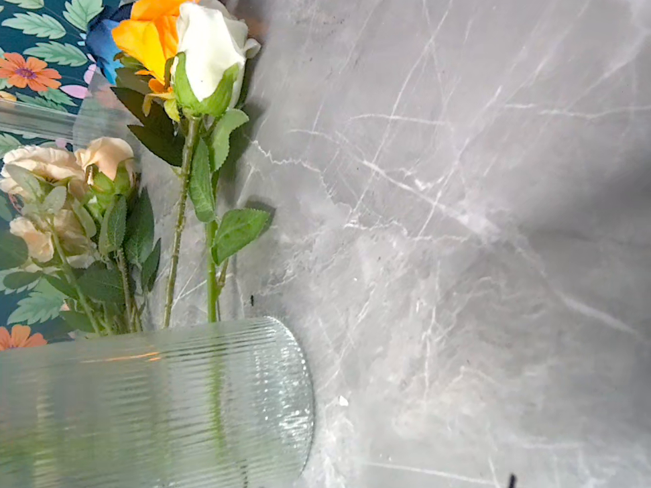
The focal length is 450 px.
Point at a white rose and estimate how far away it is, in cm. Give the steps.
Pixel: (218, 47)
Edges: (178, 42), (247, 57)
Size in the image = √((247 - 178)² + (57 - 42)²) = 71 px
Actual size ≈ 3.8 cm
Depth = focal length × actual size / size in the image = 450 × 3.8 / 71 = 24.1 cm
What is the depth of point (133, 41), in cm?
30.0
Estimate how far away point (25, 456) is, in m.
0.166
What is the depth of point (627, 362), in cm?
12.0
